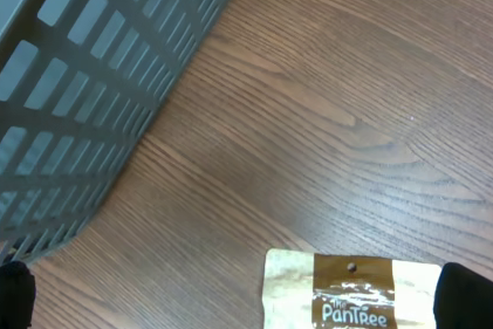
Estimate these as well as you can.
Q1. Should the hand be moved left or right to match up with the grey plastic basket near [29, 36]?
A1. left

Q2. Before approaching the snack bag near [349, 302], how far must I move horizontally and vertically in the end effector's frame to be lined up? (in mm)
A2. 108 mm right, 202 mm down

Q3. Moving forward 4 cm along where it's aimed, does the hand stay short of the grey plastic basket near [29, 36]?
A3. yes

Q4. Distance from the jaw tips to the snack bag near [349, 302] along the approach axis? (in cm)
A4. approximately 17.6 cm

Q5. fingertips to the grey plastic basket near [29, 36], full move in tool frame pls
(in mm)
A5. 76 mm left, 47 mm up, 78 mm forward

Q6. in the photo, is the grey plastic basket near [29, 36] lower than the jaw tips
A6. no

